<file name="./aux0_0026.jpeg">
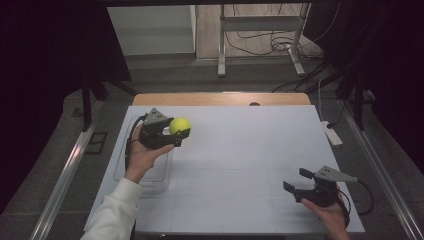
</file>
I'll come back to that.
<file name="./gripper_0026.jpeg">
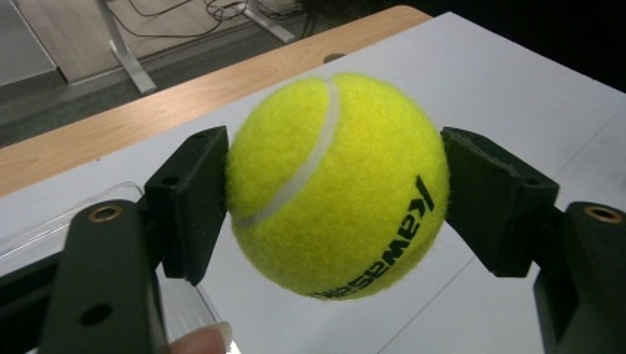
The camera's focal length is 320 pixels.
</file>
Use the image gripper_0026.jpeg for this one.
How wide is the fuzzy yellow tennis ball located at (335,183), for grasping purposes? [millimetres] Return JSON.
{"estimate_mm": 65}

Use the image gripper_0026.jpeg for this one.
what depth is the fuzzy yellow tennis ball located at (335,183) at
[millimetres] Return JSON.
{"estimate_mm": 77}

